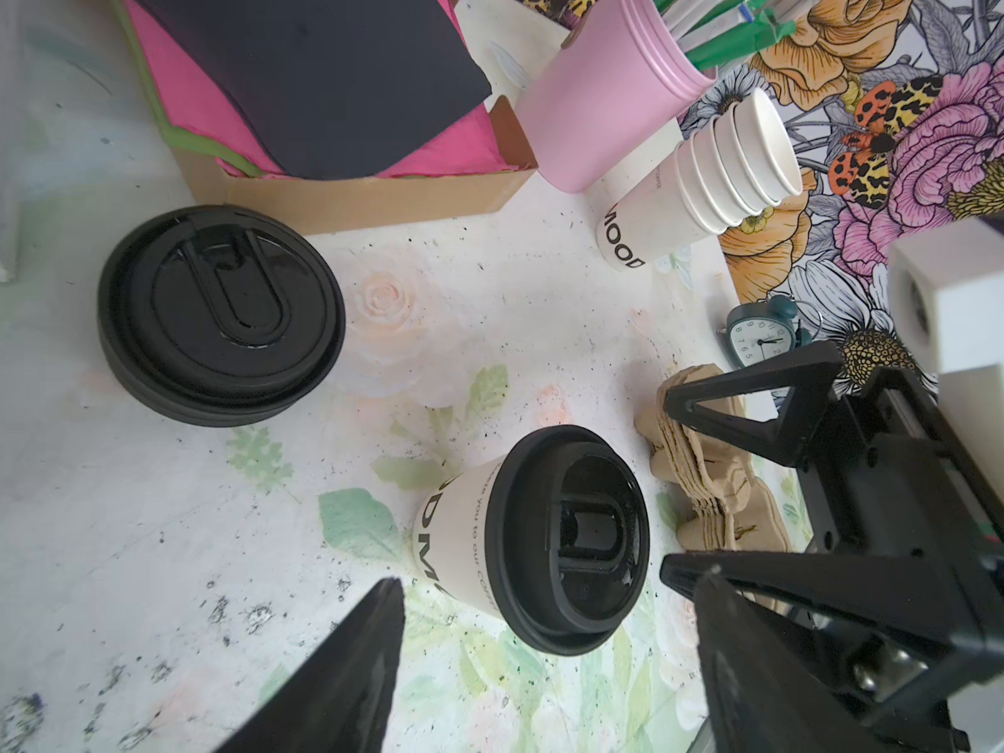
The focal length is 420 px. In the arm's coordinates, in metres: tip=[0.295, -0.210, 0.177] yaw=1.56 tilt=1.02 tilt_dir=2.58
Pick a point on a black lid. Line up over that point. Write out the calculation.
Black lid: pixel (222, 309)
Going straight down, the gripper lands at: (342, 561)
Gap right in the image ≈ -0.072 m
Gap up in the image ≈ 0.091 m
Image right, in the arm's axes = (cos(yaw), sin(yaw)) = (cos(1.56), sin(1.56)) = (0.011, 1.000)
Image up, in the arm's axes = (-sin(yaw), cos(yaw)) = (-1.000, 0.011)
Move = gap right * image right + gap up * image up = -0.072 * (0.011, 1.000) + 0.091 * (-1.000, 0.011) = (-0.092, -0.071) m
Target = tip + move = (0.295, -0.210) + (-0.092, -0.071) = (0.203, -0.281) m
Distance to move = sqrt((-0.092)^2 + (-0.071)^2) = 0.116 m
Lined up to begin with (within 0.02 m)? 0.116 >= 0.02, so no
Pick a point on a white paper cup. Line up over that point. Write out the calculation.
White paper cup: pixel (652, 223)
Going straight down, the gripper lands at: (342, 561)
Gap right in the image ≈ 0.216 m
Gap up in the image ≈ 0.264 m
Image right, in the arm's axes = (cos(yaw), sin(yaw)) = (cos(1.56), sin(1.56)) = (0.011, 1.000)
Image up, in the arm's axes = (-sin(yaw), cos(yaw)) = (-1.000, 0.011)
Move = gap right * image right + gap up * image up = 0.216 * (0.011, 1.000) + 0.264 * (-1.000, 0.011) = (-0.262, 0.219) m
Target = tip + move = (0.295, -0.210) + (-0.262, 0.219) = (0.033, 0.009) m
Distance to move = sqrt((-0.262)^2 + 0.219^2) = 0.341 m
Lined up to begin with (within 0.02 m)? 0.341 >= 0.02, so no
